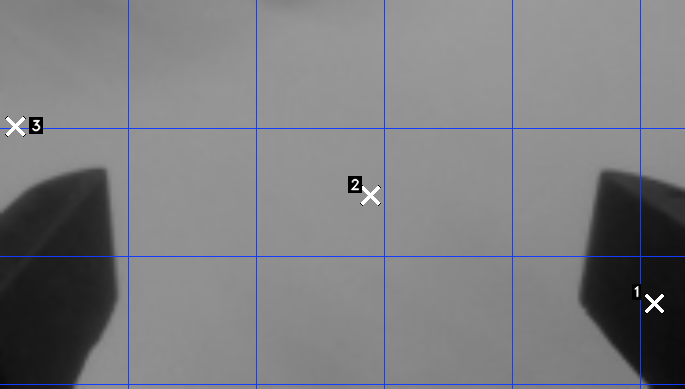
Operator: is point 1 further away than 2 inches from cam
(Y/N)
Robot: Y.
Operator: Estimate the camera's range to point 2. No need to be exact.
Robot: 9 inches.
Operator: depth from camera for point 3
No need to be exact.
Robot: 10 inches.
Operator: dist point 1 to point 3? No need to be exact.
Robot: 10 inches.
